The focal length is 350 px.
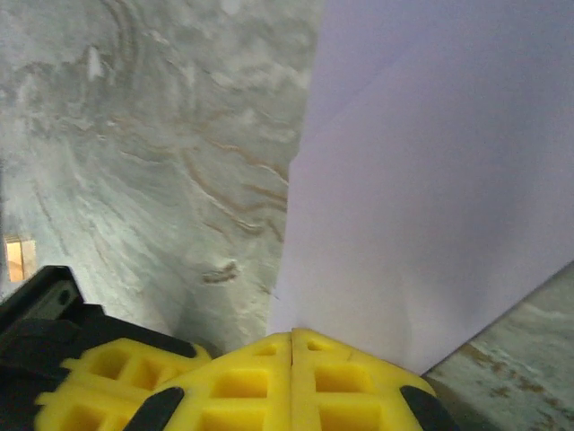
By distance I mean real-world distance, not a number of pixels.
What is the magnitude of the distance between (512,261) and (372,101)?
42 mm

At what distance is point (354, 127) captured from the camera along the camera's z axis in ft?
0.26

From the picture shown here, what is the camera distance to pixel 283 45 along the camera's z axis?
0.300ft

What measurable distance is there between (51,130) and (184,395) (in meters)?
0.29

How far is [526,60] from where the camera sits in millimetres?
55

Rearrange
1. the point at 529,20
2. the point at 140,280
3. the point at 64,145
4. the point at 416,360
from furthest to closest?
1. the point at 64,145
2. the point at 140,280
3. the point at 416,360
4. the point at 529,20

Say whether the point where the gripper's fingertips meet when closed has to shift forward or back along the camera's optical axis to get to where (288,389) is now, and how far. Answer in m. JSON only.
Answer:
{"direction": "back", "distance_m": 0.030}

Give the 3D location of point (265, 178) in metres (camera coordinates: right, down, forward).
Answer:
(-0.007, -0.011, 0.103)

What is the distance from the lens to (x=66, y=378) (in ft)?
0.34

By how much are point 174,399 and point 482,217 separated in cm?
6.3

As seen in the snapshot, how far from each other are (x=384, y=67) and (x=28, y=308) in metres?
0.14

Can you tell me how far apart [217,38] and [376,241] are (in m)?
0.08

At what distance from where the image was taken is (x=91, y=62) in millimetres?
195

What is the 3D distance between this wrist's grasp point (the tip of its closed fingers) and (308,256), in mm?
25

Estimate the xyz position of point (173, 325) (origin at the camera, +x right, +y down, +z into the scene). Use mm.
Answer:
(-52, 50, 159)

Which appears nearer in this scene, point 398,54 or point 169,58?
point 398,54

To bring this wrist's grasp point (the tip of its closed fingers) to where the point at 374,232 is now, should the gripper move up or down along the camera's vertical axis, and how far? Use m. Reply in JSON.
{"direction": "up", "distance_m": 0.032}

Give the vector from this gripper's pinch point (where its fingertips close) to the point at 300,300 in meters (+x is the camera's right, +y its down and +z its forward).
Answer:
(0.002, -0.012, 0.005)

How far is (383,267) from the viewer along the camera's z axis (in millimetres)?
78

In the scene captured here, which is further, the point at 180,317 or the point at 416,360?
the point at 180,317

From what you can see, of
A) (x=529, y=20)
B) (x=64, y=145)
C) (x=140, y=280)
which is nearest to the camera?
(x=529, y=20)

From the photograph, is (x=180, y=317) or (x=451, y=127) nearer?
(x=451, y=127)

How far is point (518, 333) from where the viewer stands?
61 mm

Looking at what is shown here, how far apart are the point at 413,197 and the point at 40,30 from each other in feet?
1.05

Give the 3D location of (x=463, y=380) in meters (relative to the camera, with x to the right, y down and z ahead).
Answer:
(0.034, 0.032, 0.068)

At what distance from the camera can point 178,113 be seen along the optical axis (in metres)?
0.13

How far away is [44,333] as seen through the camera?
0.368 ft
